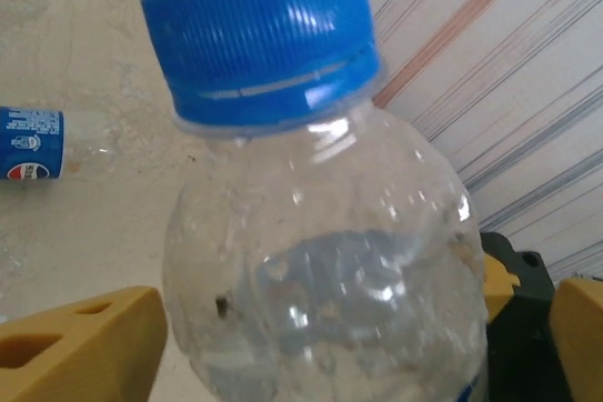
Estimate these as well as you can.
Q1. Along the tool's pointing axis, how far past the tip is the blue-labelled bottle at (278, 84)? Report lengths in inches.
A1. 0.4 in

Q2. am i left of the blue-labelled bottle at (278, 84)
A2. no

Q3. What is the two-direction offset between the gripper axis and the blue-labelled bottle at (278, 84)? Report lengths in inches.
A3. left: 0.6 in; up: 1.8 in

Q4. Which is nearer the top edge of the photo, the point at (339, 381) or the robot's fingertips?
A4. the robot's fingertips

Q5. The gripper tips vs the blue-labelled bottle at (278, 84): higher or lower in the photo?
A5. lower

